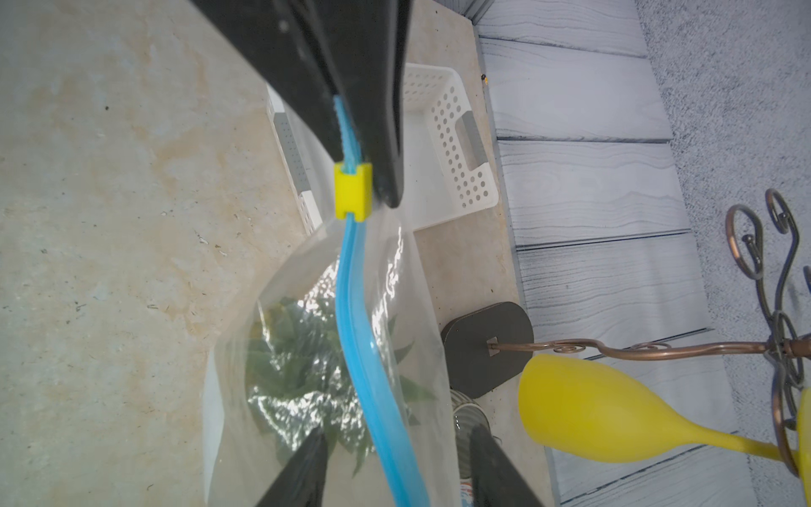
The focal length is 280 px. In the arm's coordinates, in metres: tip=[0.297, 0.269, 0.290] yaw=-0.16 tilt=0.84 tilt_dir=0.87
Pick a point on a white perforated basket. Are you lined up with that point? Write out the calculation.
White perforated basket: pixel (452, 187)
Spot straight below the gripper: (282, 365)
Error right in the picture ≈ 0.232 m
Error up in the picture ≈ 0.256 m
Picture right, in the arm's axes = (cos(yaw), sin(yaw)) = (cos(-0.16), sin(-0.16)) = (0.987, -0.159)
Picture up, in the arm's axes = (-sin(yaw), cos(yaw)) = (0.159, 0.987)
Move = error right × picture right + error up × picture up = 0.232 × (0.987, -0.159) + 0.256 × (0.159, 0.987) = (0.270, 0.216) m
New position = tip + move = (0.297, 0.269) + (0.270, 0.216) = (0.567, 0.485) m
Distance to move = √(0.270² + 0.216²) = 0.346 m
Lined up (within 0.02 m)? 0.346 ≥ 0.02, so no
